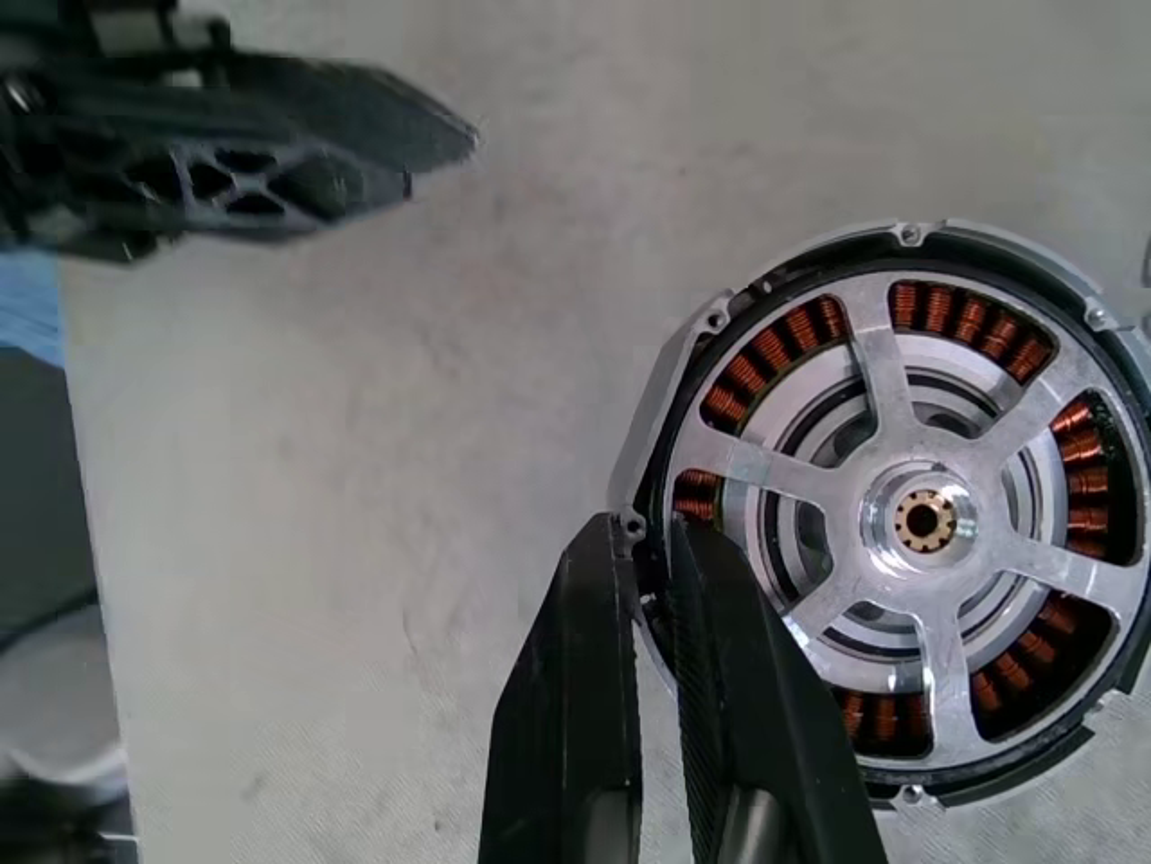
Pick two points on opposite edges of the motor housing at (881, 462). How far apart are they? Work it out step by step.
Actual span ≈ 8.0 cm
Opposite edges: (881, 224), (881, 801)
Span in the image = 801 − 224 = 577 px
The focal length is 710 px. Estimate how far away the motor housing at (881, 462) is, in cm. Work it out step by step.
Distance = focal length × actual span ÷ span in the image = 710 × 8.0 ÷ 577 = 9.8 cm
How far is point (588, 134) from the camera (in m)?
0.21
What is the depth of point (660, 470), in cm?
10.3
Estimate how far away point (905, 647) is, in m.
0.10
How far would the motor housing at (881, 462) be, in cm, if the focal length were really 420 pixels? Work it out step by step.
Distance = focal length × actual span ÷ span in the image = 420 × 8.0 ÷ 577 = 5.8 cm
